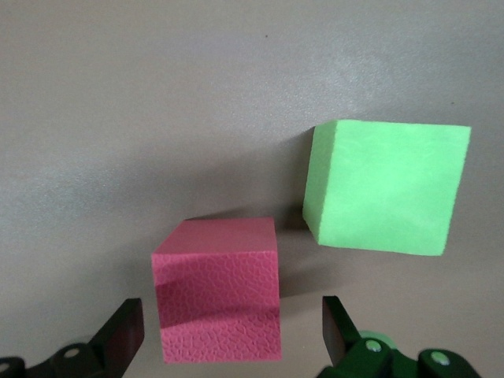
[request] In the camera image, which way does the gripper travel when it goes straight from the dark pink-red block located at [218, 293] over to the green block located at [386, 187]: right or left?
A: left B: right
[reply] B
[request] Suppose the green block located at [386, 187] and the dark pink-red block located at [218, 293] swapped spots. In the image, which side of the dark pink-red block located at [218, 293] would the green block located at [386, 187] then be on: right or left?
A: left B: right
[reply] A
